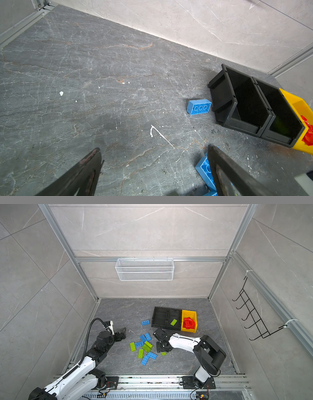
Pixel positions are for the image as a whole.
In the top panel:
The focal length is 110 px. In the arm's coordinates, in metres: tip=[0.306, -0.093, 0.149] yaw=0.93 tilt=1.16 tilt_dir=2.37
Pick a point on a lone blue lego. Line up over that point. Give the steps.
Lone blue lego: pixel (199, 107)
Going straight down, the gripper lands at: (133, 173)
Offset right in the picture ≈ 0.155 m
Offset up in the picture ≈ 0.137 m
Picture right, in the arm's axes = (cos(yaw), sin(yaw)) = (cos(0.93), sin(0.93)) = (0.598, 0.802)
Picture up, in the arm's axes = (-sin(yaw), cos(yaw)) = (-0.802, 0.598)
Move = offset right × picture right + offset up × picture up = 0.155 × (0.598, 0.802) + 0.137 × (-0.802, 0.598) = (-0.017, 0.206) m
New position = tip + move = (0.306, -0.093) + (-0.017, 0.206) = (0.289, 0.113) m
Distance to move = √((-0.017)² + 0.206²) = 0.207 m
Lined up before moving (within 0.02 m)? 0.207 ≥ 0.02, so no
